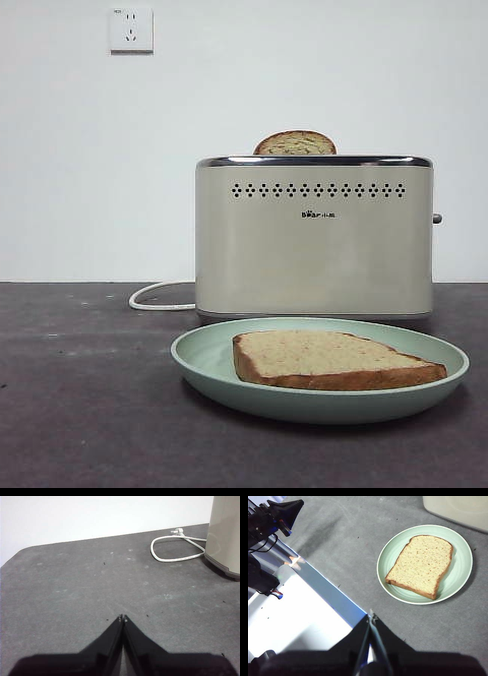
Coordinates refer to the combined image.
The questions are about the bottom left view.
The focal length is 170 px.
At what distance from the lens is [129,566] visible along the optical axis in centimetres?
48.7

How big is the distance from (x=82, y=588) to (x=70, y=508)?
0.425 metres

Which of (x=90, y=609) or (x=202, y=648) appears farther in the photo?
(x=90, y=609)

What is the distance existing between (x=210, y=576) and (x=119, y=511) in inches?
18.76

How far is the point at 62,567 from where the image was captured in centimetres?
52.4

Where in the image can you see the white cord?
(169, 556)

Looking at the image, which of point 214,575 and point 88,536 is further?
point 88,536

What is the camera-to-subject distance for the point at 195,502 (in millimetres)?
738

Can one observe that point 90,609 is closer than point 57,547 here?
Yes

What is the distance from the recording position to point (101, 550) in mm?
616

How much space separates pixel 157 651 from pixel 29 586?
449 mm

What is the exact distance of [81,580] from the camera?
446 mm

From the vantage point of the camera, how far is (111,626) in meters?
0.109

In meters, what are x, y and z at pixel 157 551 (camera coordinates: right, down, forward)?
(0.115, -0.114, 0.559)

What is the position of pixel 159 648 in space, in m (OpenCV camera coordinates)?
(0.018, 0.030, 0.082)

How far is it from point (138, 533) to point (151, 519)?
84 millimetres

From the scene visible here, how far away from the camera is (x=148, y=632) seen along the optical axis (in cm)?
27.8

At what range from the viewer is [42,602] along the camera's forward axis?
1.246 ft
